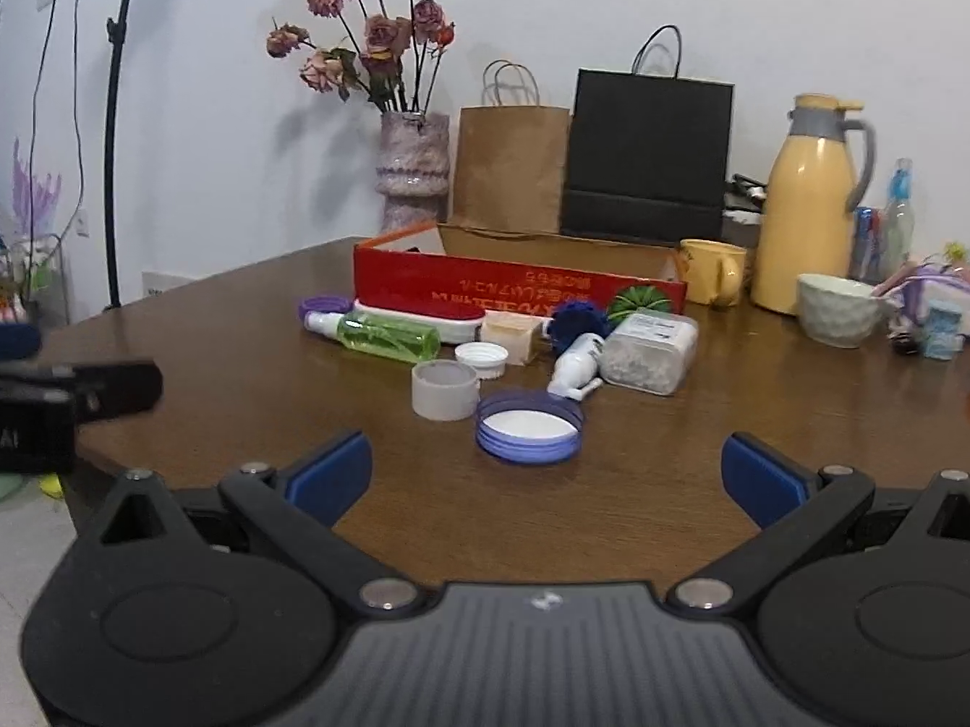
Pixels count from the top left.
* **estimated 3D distance, the grey cup at (444, 388) to the white bottle at (580, 362):** 0.108 m
* **the red open box depth value:** 0.496 m
* **the green spray bottle at (385, 337) or the grey cup farther away:** the green spray bottle
* **the purple-rimmed lid at (529, 427) / the green spray bottle at (385, 337) distance:** 0.170 m
* **the grey cup real width:** 0.044 m
* **larger camera distance the light stand or the purple-rimmed lid:** the light stand
